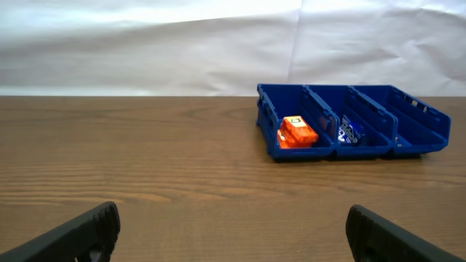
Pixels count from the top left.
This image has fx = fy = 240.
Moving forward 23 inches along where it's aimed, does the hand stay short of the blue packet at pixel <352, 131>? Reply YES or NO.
NO
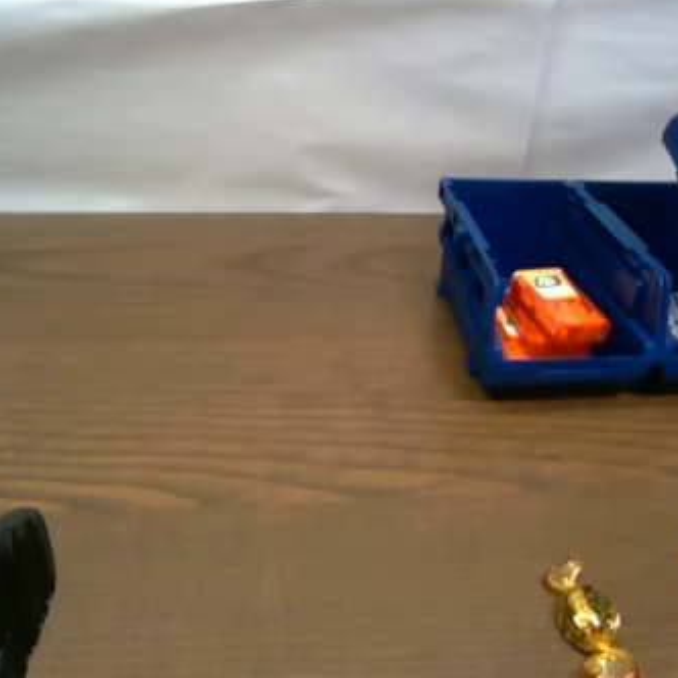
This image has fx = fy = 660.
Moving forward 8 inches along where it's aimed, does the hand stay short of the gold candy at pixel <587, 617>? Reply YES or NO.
NO
